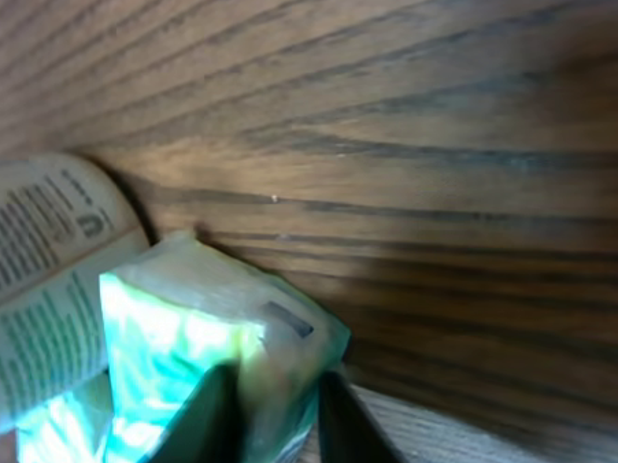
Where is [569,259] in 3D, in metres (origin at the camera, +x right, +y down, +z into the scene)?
(0.041, 0.004, 0.072)

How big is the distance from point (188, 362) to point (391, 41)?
0.239 feet

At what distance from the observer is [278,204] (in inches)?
3.88

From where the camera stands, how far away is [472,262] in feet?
0.26

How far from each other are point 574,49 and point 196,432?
0.08 metres

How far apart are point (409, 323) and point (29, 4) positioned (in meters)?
0.14

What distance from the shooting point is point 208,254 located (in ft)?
0.35

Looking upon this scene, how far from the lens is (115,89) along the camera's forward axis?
0.12m

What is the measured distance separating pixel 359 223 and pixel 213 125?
0.04m

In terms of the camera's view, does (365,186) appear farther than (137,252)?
No

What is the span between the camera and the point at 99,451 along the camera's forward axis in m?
0.14

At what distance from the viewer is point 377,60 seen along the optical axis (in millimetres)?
79

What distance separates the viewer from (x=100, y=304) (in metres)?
0.11

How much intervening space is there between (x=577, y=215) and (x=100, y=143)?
118 mm

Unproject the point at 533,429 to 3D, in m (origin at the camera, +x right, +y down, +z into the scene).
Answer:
(0.041, 0.036, 0.083)

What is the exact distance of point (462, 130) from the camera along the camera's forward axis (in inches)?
2.95

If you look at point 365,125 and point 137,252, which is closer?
point 365,125

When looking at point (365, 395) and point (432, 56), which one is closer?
point (432, 56)

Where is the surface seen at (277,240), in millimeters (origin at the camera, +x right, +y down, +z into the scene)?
(-7, 2, 102)

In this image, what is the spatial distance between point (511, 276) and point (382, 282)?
2.4 cm

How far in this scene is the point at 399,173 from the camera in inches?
3.25
